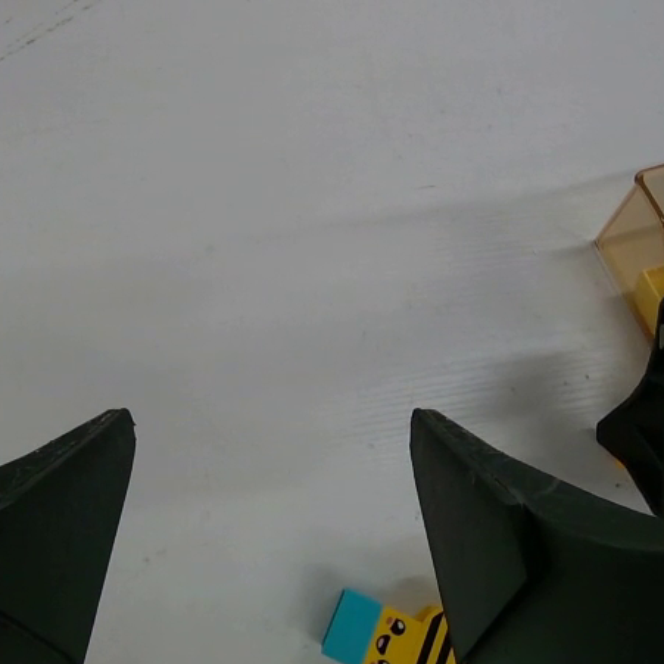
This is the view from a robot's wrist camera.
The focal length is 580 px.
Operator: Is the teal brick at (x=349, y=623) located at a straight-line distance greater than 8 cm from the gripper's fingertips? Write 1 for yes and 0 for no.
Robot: 1
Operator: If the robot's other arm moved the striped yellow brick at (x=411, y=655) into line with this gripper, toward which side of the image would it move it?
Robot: left
